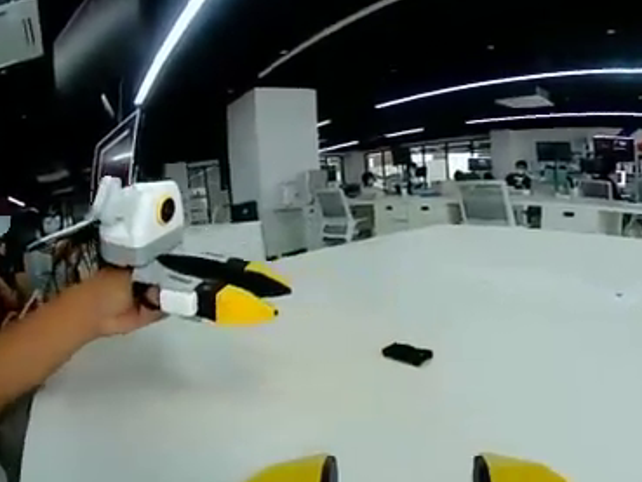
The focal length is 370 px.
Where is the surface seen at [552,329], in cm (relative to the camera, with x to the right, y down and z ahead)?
(21.4, 7.9, 28.9)

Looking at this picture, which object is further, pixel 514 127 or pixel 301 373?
pixel 514 127

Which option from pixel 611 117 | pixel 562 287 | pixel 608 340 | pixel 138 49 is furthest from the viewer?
pixel 611 117

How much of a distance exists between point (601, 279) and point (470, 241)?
39.6cm

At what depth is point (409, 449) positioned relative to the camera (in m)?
0.18

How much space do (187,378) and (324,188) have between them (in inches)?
137.90

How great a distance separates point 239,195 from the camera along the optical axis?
518.4cm

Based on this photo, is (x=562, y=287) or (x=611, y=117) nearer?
(x=562, y=287)

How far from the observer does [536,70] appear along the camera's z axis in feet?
11.86

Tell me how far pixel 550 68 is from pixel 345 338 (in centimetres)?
462.3

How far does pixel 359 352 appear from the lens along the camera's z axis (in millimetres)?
314

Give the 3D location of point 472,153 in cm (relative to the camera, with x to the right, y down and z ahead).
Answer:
(205.3, -128.7, 482.4)

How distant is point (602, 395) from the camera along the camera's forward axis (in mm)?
175

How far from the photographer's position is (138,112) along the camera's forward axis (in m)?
0.81

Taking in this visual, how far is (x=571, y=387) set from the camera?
0.644 feet

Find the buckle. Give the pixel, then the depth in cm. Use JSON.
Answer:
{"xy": [406, 354], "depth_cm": 28.9}

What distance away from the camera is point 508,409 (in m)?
0.19

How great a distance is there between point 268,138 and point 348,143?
131.2cm
